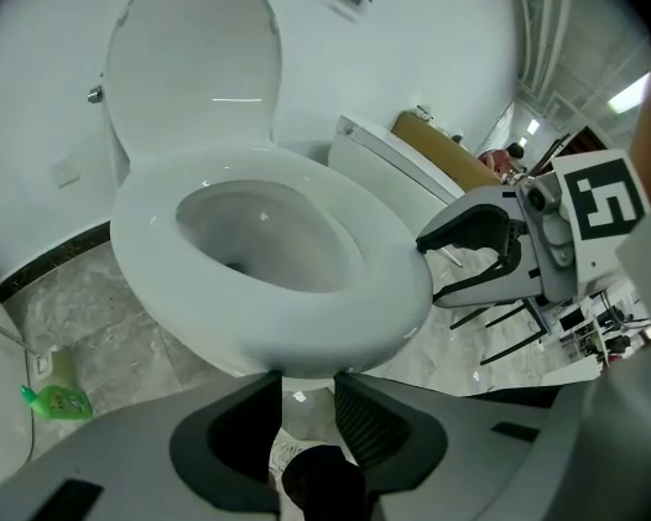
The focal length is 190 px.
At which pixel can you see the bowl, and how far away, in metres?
[277,344], 0.093 metres

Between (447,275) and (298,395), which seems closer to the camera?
(298,395)

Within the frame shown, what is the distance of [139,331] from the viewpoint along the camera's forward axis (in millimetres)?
382

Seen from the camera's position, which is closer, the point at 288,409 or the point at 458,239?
the point at 458,239

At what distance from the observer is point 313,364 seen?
95 mm

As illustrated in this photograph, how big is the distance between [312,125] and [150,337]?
1097 millimetres

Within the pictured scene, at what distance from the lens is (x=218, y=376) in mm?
410

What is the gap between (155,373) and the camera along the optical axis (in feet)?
1.120

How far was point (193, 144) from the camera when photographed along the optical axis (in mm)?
299

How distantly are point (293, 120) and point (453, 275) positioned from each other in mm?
1336

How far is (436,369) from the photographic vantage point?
2.266ft

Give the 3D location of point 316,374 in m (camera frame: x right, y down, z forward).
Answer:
(-0.004, 0.066, 0.097)

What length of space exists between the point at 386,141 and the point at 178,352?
102.6cm

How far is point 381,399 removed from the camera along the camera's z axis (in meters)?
0.063

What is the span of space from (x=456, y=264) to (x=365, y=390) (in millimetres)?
1578

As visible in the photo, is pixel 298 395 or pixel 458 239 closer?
pixel 458 239

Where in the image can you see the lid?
[198, 60]

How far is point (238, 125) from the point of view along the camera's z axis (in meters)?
0.346

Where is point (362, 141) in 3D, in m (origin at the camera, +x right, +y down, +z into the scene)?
(0.156, -0.491, 0.718)
